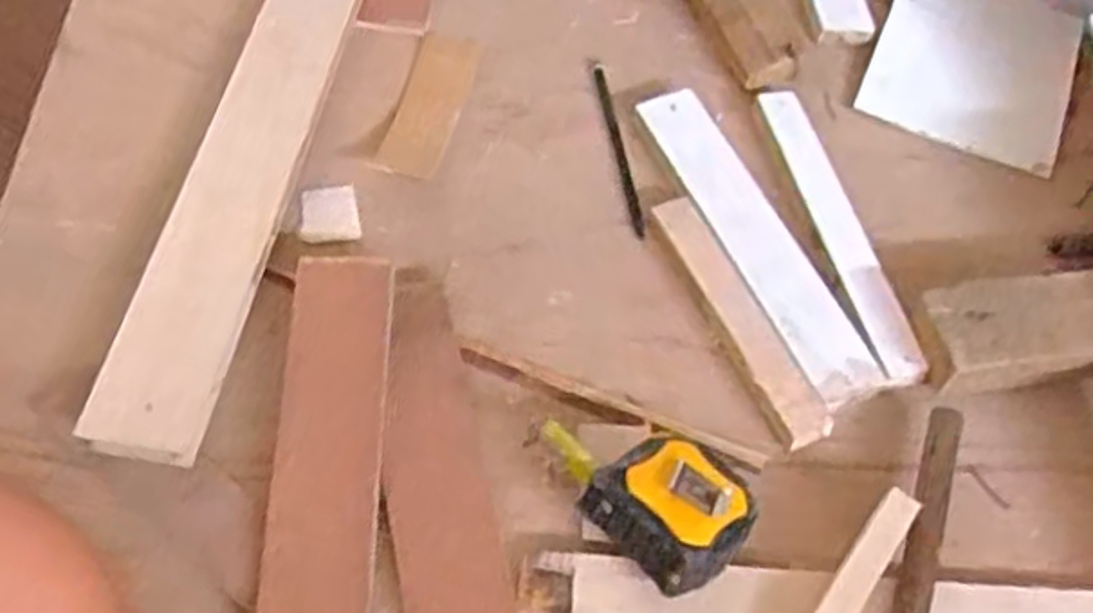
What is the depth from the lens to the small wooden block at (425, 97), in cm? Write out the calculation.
Opposite edges: (457, 37), (401, 174)
Physical size across the line of sight ≈ 10.8 cm
Apparent size = √((457 − 401)² + (174 − 37)²) = 148 px
Focal length ≈ 1060 px
Depth = focal length × physical size / apparent size = 1060 × 10.8 / 148 = 77.4 cm
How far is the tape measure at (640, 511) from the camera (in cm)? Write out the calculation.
Opposite edges: (548, 419), (710, 581)
Physical size across the line of sight ≈ 13.3 cm
Apparent size = √((710 − 548)² + (581 − 419)²) = 229 px
Depth = focal length × physical size / apparent size = 1060 × 13.3 / 229 = 61.6 cm
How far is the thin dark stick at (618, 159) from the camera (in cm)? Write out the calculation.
Opposite edges: (595, 61), (642, 239)
Physical size across the line of sight ≈ 13.6 cm
Apparent size = √((642 − 595)² + (239 − 61)²) = 184 px
Depth = focal length × physical size / apparent size = 1060 × 13.6 / 184 = 78.3 cm
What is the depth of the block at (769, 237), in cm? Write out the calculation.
Opposite edges: (660, 95), (859, 396)
Physical size across the line of sight ≈ 24.9 cm
Apparent size = √((859 − 660)² + (396 − 95)²) = 361 px
Depth = focal length × physical size / apparent size = 1060 × 24.9 / 361 = 73.1 cm
